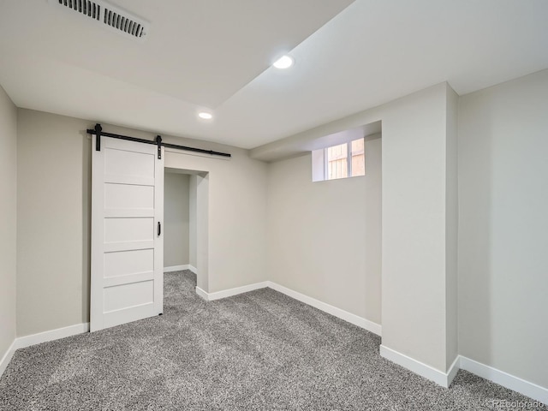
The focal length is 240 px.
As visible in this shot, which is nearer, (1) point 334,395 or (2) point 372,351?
(1) point 334,395

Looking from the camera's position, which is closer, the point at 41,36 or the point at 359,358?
the point at 41,36

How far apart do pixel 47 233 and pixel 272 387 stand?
2698mm

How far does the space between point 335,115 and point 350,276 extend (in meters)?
1.92

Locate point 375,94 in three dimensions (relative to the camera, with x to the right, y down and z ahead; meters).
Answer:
(0.88, -0.96, 2.09)

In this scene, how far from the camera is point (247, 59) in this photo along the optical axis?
4.74 ft

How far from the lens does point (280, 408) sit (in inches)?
65.2

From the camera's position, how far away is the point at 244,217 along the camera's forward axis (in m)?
4.05

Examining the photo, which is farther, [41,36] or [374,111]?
[374,111]

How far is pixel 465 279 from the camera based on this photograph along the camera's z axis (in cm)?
208

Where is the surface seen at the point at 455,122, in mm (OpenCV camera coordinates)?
(1573, -722, 2084)

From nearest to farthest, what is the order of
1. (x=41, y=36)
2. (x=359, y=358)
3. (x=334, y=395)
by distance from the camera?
(x=41, y=36), (x=334, y=395), (x=359, y=358)

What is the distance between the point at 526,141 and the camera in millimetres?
1815

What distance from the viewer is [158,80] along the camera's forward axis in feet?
5.51

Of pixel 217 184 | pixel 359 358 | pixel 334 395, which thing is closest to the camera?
pixel 334 395

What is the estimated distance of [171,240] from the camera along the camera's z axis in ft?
17.6

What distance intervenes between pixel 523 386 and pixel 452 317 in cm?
59

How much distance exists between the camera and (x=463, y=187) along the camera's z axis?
2.10m

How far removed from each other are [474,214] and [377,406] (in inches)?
66.5

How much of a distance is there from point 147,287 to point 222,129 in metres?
2.24

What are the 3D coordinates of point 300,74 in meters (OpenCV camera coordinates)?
(0.20, -0.97, 1.78)

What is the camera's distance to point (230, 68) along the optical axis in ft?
5.04

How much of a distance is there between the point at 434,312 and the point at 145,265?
3149mm
